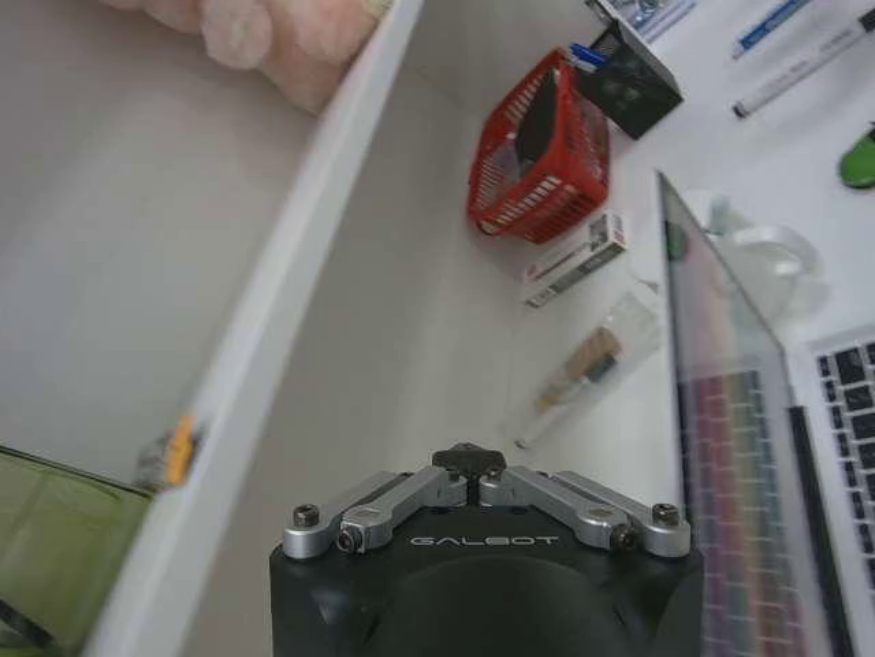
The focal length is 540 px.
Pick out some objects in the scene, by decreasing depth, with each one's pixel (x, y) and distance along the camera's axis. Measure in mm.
1. blue pen: [580, 52]; 659 mm
2. red plastic basket: [570, 181]; 650 mm
3. black mesh pen holder: [635, 89]; 637 mm
4. white small box: [602, 238]; 618 mm
5. pink plush toy: [305, 48]; 506 mm
6. white marker: [841, 41]; 470 mm
7. white mug: [770, 263]; 395 mm
8. silver laptop: [778, 446]; 309 mm
9. green object: [66, 535]; 277 mm

